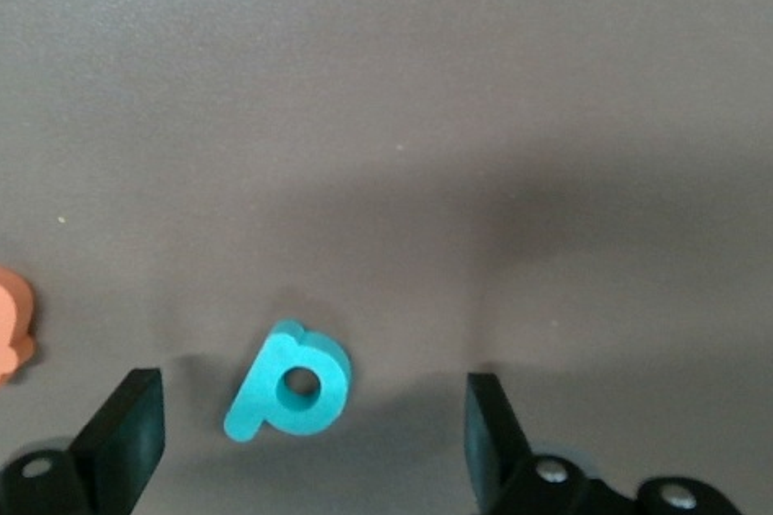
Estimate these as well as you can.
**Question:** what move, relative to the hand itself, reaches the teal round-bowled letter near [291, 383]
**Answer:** left: 0.007 m, then up: 0.004 m, then back: 0.002 m

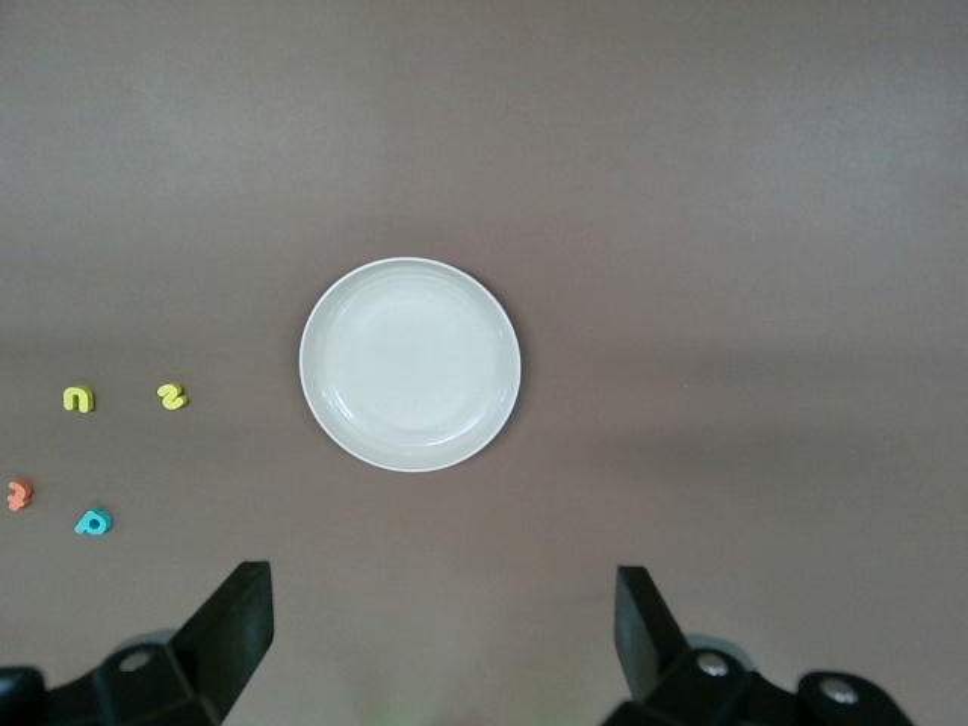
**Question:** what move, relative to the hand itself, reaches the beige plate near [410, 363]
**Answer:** left: 0.057 m, then up: 0.017 m, then forward: 0.385 m

